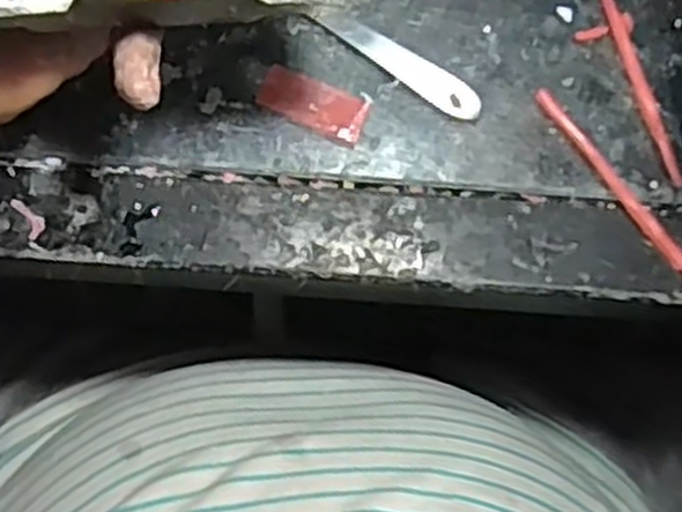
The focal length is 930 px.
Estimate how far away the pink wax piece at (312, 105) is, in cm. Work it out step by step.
Endpoints: (259, 83), (364, 124)
Real span ≈ 4.1 cm
Apparent span = sqrt((364 - 259)^2 + (124 - 83)^2) = 113 px
Distance from the camera = focal length * real span / apparent span = 930 * 4.1 / 113 = 33.7 cm
